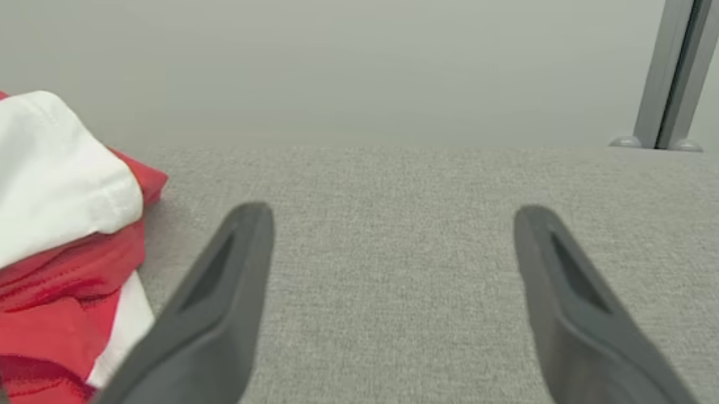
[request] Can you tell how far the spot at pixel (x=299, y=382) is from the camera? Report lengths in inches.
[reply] Looks like 9.9 in.
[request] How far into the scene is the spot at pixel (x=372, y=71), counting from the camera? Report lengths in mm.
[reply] It's about 731 mm away.
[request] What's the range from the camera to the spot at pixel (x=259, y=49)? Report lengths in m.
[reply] Approximately 0.734 m.
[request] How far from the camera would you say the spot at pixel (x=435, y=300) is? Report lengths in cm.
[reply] About 28.8 cm from the camera.
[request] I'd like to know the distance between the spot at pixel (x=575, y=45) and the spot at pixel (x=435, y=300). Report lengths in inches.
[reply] Roughly 19.6 in in a straight line.
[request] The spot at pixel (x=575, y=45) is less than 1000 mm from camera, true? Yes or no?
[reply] Yes
